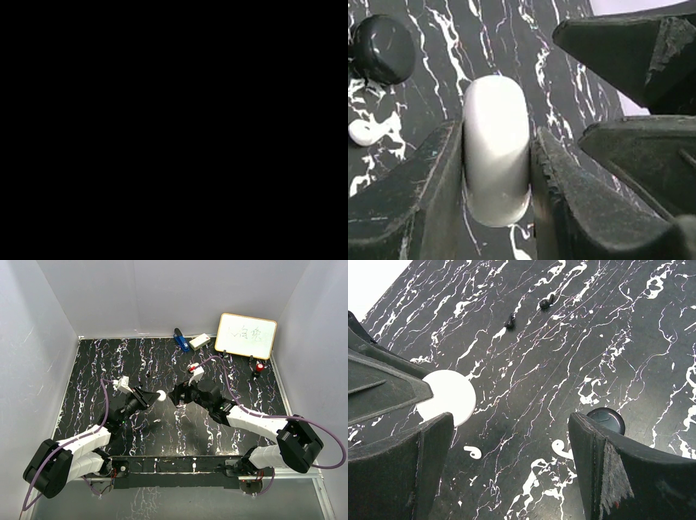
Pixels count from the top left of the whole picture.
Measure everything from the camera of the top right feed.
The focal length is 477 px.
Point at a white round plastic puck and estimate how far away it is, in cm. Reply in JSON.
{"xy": [495, 134], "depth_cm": 13.5}
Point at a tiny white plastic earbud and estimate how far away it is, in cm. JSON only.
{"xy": [364, 134], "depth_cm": 29.3}
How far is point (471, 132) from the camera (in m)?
0.137
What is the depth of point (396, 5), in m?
0.364
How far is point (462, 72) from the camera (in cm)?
41.2
